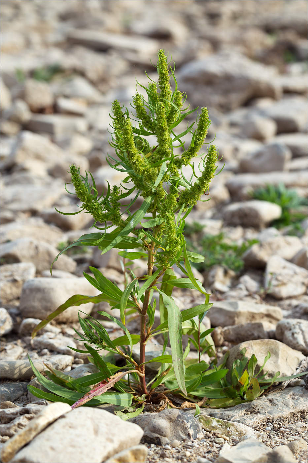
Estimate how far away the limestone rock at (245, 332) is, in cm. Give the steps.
Edges: (223, 336), (275, 328)
Actual span ≈ 38.6 cm
Apparent span = √((275 − 223)² + (336 − 328)²) = 53 px
Focal length ≈ 410 px
Depth = focal length × actual span ÷ apparent span = 410 × 38.6 ÷ 53 = 298.6 cm
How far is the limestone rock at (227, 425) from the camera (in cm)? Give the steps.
Edges: (197, 419), (257, 436)
Actual span ≈ 29.8 cm
Apparent span = √((257 − 197)² + (436 − 419)²) = 62 px
Depth = focal length × actual span ÷ apparent span = 410 × 29.8 ÷ 62 = 197.1 cm
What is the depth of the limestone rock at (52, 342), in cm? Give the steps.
Edges: (30, 343), (80, 353)
Actual span ≈ 36.3 cm
Apparent span = √((80 − 30)² + (353 − 343)²) = 51 px
Depth = focal length × actual span ÷ apparent span = 410 × 36.3 ÷ 51 = 291.8 cm
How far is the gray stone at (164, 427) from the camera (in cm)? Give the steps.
Edges: (127, 420), (202, 436)
Actual span ≈ 34.9 cm
Apparent span = √((202 − 127)² + (436 − 420)²) = 77 px
Depth = focal length × actual span ÷ apparent span = 410 × 34.9 ÷ 77 = 185.8 cm
